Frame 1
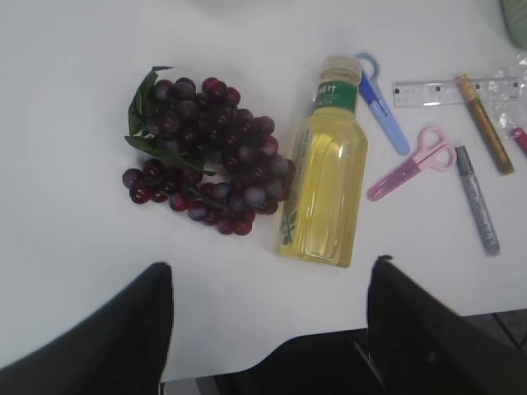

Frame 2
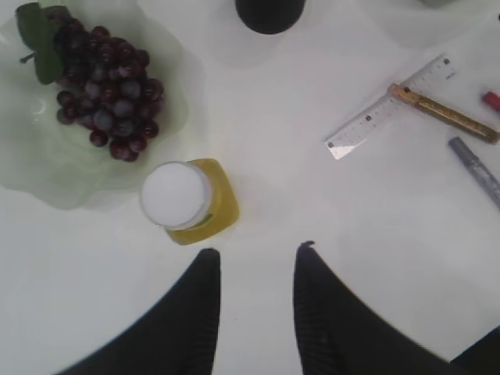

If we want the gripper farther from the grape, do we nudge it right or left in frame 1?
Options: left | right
right
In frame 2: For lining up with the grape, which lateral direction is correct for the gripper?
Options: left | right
left
